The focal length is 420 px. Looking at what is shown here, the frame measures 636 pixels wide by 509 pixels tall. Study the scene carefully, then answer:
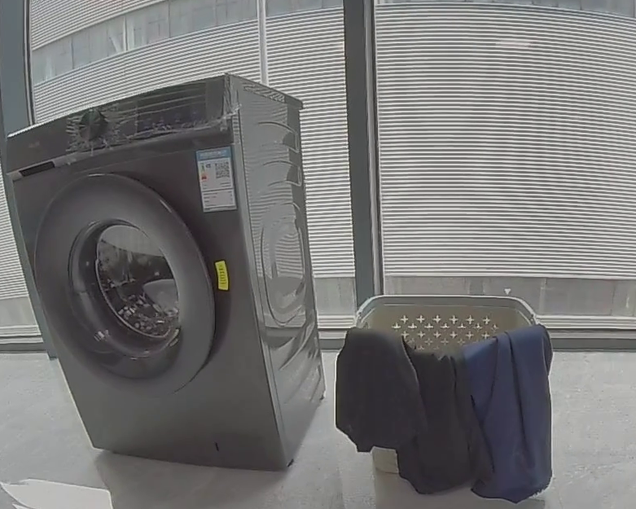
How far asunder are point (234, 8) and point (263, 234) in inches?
40.34

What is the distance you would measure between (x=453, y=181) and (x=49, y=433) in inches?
61.30

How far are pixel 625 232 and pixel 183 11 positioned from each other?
176.9 centimetres

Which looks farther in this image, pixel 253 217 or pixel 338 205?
pixel 338 205

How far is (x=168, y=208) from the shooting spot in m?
0.767

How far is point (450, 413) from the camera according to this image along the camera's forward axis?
70.1 centimetres

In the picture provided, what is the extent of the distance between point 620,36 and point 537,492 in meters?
1.459

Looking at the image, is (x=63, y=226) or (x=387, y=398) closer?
(x=387, y=398)

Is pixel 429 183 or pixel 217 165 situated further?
pixel 429 183

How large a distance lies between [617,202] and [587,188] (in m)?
0.127

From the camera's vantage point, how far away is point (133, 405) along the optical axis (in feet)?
3.145

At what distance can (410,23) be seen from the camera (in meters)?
1.344

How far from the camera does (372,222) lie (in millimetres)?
1365

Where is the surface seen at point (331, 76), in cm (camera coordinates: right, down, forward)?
(3.1, -59.1, 140.6)

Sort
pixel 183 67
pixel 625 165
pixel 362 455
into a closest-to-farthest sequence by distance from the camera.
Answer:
pixel 362 455 < pixel 625 165 < pixel 183 67

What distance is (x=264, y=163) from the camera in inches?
34.45

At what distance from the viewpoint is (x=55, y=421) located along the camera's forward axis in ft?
4.120

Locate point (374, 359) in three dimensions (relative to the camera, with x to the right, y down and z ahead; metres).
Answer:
(0.099, 0.188, 0.748)

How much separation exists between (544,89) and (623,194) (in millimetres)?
461

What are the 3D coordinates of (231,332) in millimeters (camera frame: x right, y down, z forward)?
(-172, 149, 833)

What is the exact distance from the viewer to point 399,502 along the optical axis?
0.760m

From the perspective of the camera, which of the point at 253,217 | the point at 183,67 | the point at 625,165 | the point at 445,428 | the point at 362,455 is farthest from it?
the point at 183,67

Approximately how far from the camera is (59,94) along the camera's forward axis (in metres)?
1.688
